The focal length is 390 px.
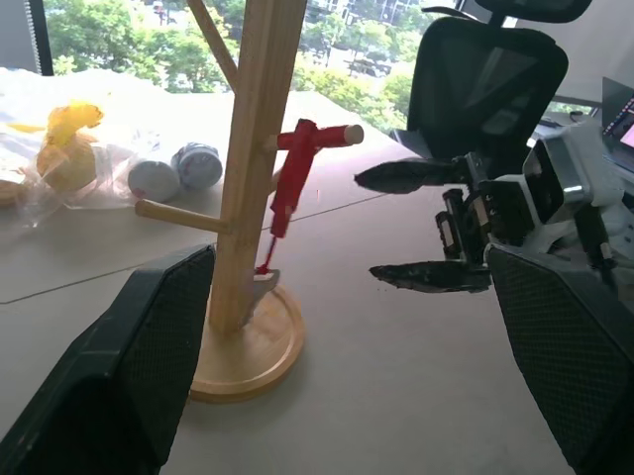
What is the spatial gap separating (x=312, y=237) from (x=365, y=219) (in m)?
0.10

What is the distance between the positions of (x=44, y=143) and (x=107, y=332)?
405 millimetres

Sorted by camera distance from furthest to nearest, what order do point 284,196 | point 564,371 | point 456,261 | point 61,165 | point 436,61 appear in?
point 436,61 → point 61,165 → point 456,261 → point 284,196 → point 564,371

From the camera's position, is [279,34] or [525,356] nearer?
[525,356]

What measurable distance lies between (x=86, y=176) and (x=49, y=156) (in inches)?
1.40

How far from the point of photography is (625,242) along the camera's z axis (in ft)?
0.70

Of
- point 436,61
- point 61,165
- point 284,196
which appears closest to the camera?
point 284,196

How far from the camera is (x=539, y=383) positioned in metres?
0.08

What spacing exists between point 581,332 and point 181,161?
41.4 centimetres

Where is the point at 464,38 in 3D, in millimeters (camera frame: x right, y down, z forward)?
(367, -504, 966)

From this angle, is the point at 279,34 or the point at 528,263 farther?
the point at 279,34

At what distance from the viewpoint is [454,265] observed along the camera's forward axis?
9.85 inches

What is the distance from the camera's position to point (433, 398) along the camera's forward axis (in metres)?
0.30

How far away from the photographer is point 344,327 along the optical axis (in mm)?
344

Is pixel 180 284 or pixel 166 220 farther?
pixel 166 220

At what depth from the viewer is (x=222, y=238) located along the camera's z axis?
0.25 meters

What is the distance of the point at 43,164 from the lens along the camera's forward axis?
0.36 m

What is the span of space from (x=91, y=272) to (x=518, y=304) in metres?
0.34

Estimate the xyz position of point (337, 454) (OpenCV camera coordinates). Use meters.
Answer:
(0.013, 0.138, 0.248)

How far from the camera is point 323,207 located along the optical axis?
51.0 centimetres

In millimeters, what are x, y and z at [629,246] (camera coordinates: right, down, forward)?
(172, 4, 212)

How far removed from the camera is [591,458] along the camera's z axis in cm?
6.2

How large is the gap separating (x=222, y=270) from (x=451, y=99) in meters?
0.92
